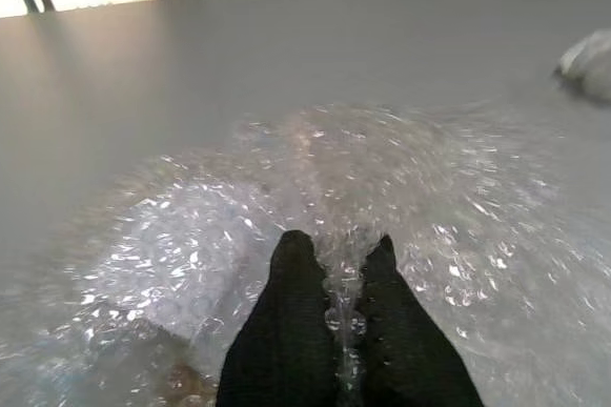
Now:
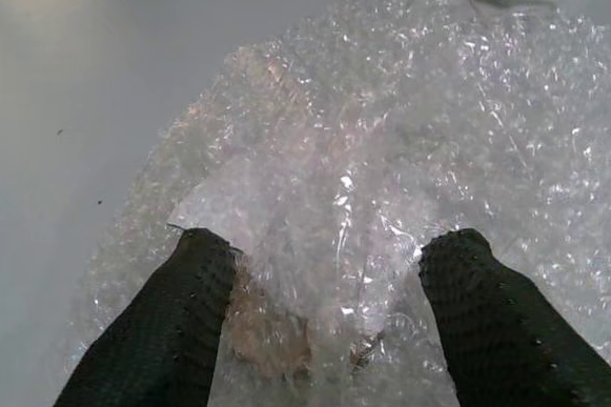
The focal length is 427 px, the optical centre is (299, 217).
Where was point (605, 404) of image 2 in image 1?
on the gripper
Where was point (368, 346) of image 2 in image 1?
out of view
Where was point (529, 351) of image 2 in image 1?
on the gripper
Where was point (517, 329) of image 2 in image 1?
on the gripper
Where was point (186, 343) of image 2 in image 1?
on the gripper
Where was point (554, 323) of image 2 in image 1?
on the gripper
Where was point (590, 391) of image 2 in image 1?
on the gripper
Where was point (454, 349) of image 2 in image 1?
on the gripper
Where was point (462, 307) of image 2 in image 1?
on the gripper
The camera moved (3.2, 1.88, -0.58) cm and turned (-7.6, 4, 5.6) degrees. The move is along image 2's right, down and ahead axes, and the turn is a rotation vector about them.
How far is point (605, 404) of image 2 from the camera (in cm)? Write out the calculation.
Match in image 1: it moves with the camera, so can't triangulate
Estimated depth ≈ 5.5 cm
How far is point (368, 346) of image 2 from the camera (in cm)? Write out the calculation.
Match in image 1: out of view, so can't triangulate
Estimated depth ≈ 9.6 cm
